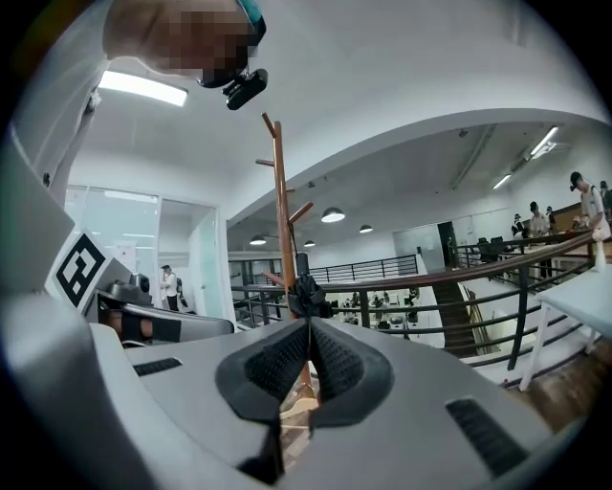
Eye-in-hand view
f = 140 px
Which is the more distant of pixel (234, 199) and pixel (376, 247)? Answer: pixel (376, 247)
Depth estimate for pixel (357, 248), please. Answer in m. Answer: 6.99
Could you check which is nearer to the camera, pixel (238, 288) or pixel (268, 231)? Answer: pixel (238, 288)
